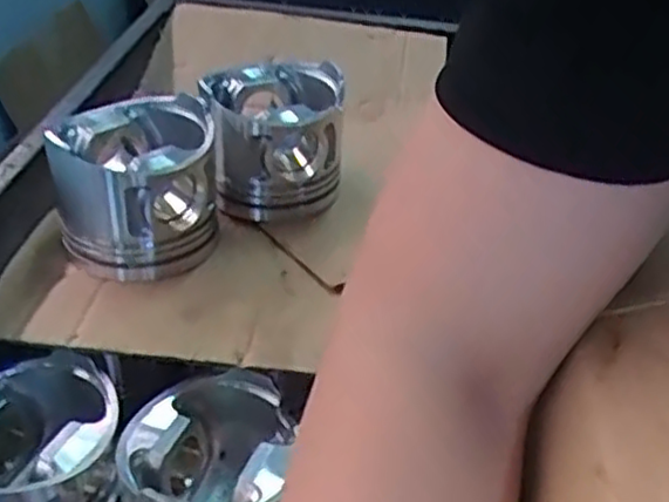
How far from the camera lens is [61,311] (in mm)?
549

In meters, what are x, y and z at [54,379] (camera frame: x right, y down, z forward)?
(-0.188, 0.086, 0.555)

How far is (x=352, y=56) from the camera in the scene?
0.885 meters

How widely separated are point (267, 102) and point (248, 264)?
0.171 metres

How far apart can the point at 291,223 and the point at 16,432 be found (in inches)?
9.78

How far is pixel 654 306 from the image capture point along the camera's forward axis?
0.270 m

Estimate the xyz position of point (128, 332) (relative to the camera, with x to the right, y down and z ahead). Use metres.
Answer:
(-0.135, 0.053, 0.538)

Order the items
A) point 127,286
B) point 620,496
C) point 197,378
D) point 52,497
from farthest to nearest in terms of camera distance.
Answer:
point 127,286 > point 197,378 > point 52,497 > point 620,496

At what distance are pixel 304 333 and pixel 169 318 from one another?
0.092 meters

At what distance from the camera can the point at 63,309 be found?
1.814 feet

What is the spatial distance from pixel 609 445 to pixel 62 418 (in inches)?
14.83

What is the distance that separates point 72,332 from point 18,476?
4.00 inches

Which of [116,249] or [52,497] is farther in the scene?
[116,249]

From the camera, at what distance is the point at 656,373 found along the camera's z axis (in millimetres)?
250

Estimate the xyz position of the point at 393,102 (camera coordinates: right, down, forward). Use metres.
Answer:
(0.061, -0.153, 0.837)

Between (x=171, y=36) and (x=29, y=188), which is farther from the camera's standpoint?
(x=171, y=36)

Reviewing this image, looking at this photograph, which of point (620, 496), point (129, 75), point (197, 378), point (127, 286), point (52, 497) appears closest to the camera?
point (620, 496)

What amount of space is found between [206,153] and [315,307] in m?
0.134

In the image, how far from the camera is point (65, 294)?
56.5 cm

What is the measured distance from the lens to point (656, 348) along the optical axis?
0.846 ft

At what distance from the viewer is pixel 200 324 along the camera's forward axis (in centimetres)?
55.1

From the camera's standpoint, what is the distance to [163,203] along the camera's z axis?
594mm

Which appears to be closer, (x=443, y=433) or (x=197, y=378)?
(x=443, y=433)
